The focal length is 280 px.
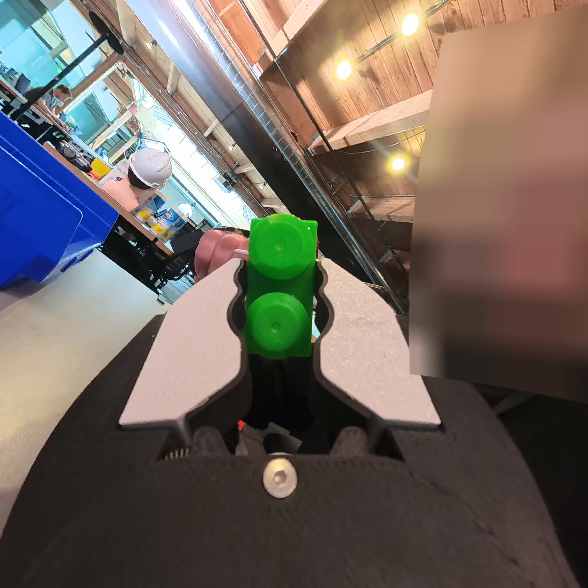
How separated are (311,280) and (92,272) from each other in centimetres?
45.7

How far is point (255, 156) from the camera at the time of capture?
4.138 metres

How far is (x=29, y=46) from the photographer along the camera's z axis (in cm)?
425.4

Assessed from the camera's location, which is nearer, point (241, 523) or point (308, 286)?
point (241, 523)

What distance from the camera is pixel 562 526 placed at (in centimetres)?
22.0

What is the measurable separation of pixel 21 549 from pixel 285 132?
426.1 centimetres

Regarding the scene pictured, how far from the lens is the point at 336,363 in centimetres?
7.6

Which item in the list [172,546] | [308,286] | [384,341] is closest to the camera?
[172,546]

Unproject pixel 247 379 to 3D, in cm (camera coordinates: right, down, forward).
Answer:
(-1.3, 2.3, 7.6)

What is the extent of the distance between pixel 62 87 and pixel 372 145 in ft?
16.161

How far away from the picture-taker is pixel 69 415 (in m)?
0.061

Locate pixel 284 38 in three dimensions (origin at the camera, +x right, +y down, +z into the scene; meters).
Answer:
(-0.111, -2.689, 2.820)

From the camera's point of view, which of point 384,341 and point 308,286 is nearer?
point 384,341

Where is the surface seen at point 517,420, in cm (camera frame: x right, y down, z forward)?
(21.6, 12.1, 28.4)

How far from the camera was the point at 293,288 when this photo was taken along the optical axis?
0.125m

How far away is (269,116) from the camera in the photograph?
11.422 feet

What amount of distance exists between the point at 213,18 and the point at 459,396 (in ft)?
14.322

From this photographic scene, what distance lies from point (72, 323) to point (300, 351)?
0.287 meters

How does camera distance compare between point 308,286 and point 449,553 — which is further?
point 308,286

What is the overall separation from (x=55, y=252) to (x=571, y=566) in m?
0.465

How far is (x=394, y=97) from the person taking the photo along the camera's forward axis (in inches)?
117.32

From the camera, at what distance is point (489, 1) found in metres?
1.918

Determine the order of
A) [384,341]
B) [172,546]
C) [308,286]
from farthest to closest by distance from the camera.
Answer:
[308,286] → [384,341] → [172,546]
